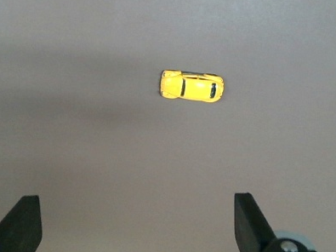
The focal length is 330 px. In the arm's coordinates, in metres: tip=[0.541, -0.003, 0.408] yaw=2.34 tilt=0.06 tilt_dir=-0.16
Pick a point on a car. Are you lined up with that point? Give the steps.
Car: at (191, 87)
Spot straight below the gripper: (162, 80)
Offset right in the picture ≈ 0.047 m
Offset up in the picture ≈ -0.009 m
Picture right, in the arm's axes = (cos(yaw), sin(yaw)) = (cos(2.34), sin(2.34)) = (-0.696, 0.718)
Picture up, in the arm's axes = (-sin(yaw), cos(yaw)) = (-0.718, -0.696)
Move = offset right × picture right + offset up × picture up = 0.047 × (-0.696, 0.718) + (-0.009) × (-0.718, -0.696) = (-0.026, 0.040) m
Goal = tip + move = (0.541, -0.003) + (-0.026, 0.040) = (0.515, 0.037) m
Length of the move = √((-0.026)² + 0.040²) = 0.048 m
Lined up (within 0.02 m)? 0.048 ≥ 0.02, so no
